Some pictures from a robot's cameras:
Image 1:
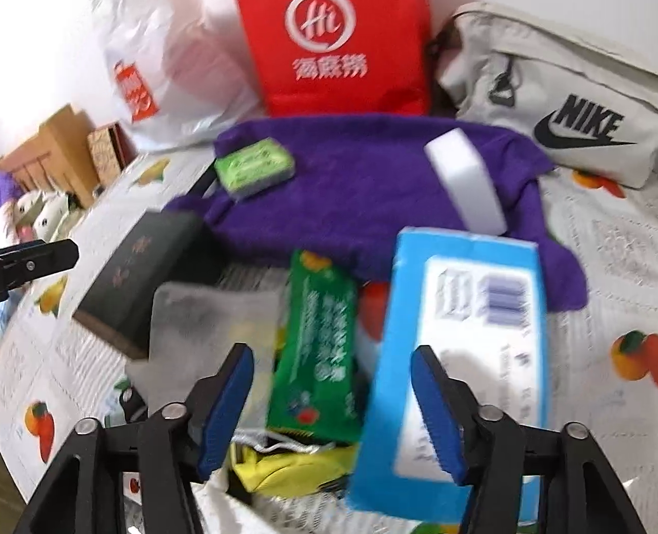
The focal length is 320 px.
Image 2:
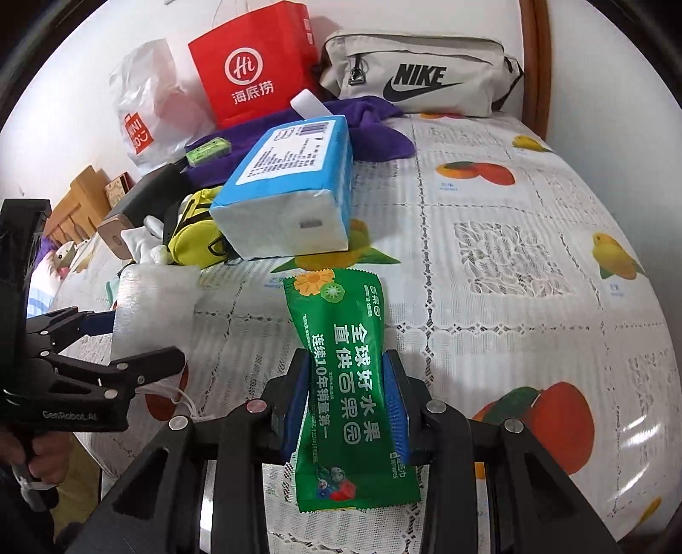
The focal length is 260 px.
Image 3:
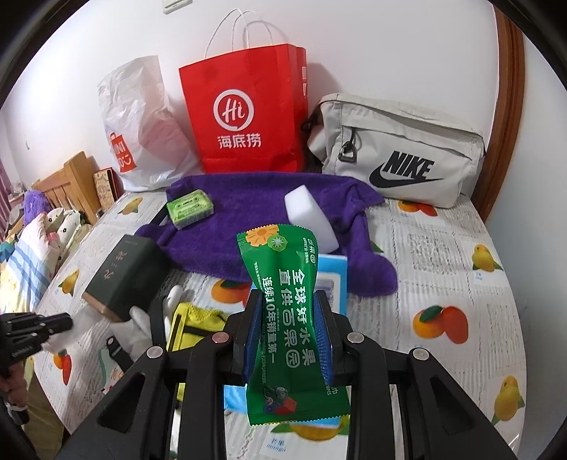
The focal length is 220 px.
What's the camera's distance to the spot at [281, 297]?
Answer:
Around 0.116 m
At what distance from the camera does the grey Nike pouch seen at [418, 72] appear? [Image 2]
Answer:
Around 0.316 m
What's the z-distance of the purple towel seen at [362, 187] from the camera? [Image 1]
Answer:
Around 0.306 m
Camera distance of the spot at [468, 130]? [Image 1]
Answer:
Around 0.309 m
